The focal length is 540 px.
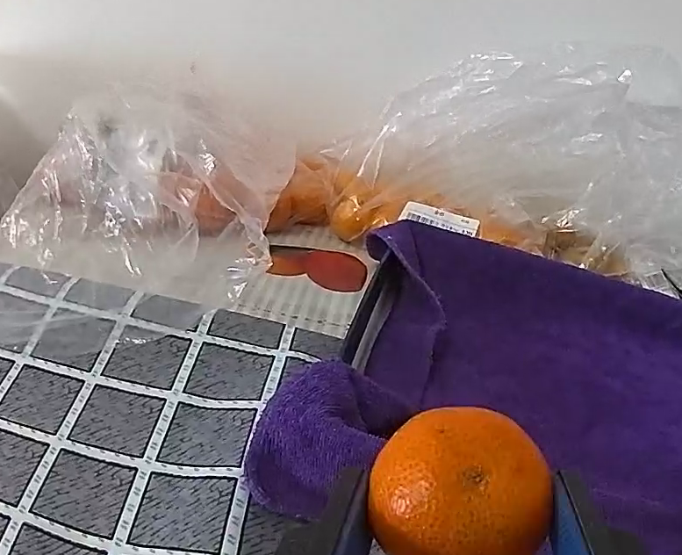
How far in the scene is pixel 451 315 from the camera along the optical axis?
314 millimetres

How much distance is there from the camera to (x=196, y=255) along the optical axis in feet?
0.956

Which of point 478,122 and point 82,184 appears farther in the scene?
point 478,122

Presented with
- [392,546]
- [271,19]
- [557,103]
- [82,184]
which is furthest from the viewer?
[271,19]

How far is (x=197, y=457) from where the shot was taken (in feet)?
0.656

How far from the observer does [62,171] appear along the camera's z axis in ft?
0.984

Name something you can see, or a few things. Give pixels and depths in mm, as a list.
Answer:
- round orange (461, 496): 90 mm

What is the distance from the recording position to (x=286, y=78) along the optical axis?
0.455m

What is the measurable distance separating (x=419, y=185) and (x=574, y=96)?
136 mm

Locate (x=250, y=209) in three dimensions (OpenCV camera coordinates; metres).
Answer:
(-0.051, -0.038, 0.297)

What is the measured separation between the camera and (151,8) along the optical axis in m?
0.442

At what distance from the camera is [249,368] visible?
0.248 meters

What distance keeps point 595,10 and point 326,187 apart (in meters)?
0.277

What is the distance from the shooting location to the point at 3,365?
0.223 metres

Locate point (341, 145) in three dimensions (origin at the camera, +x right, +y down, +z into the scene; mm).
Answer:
(-3, -104, 419)

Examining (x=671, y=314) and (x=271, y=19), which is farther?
(x=271, y=19)

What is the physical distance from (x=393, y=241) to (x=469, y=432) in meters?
0.221

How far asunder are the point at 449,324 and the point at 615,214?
0.197 m
